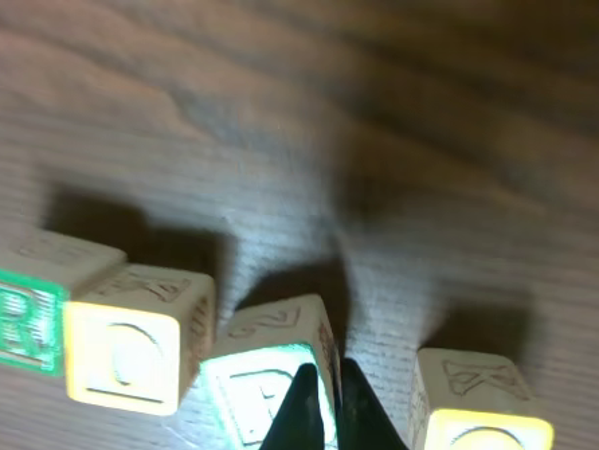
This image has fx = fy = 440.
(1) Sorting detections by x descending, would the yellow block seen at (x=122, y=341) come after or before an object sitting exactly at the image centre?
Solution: after
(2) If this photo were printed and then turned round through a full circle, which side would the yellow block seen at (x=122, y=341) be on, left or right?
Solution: left
